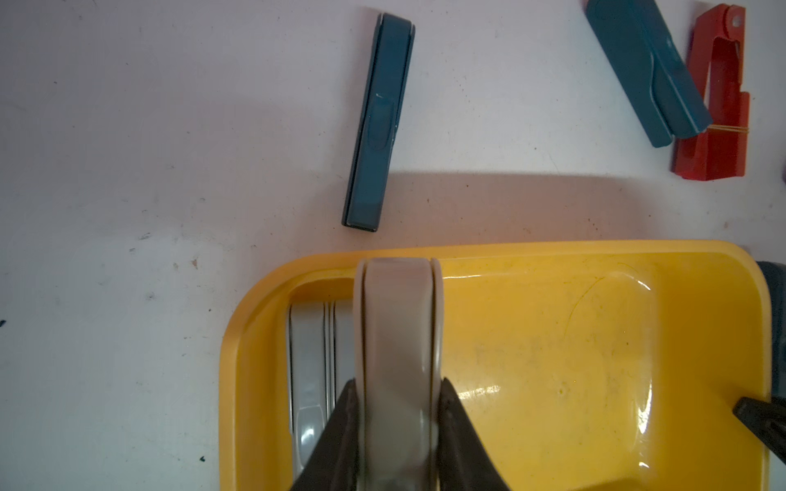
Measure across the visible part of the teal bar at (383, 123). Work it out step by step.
True size ≈ 2.5 cm
Endpoints: (361, 119), (398, 126)
Apparent size = √((398 − 361)² + (126 − 119)²) = 38 px
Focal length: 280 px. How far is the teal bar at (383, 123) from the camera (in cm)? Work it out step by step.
Distance = focal length × true size ÷ apparent size = 280 × 2.5 ÷ 38 = 18.4 cm
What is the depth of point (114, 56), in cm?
18.1
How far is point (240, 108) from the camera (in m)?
0.194
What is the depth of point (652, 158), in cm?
25.5
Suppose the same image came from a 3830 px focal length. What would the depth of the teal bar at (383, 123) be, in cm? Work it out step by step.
Distance = focal length × true size ÷ apparent size = 3830 × 2.5 ÷ 38 = 252.0 cm
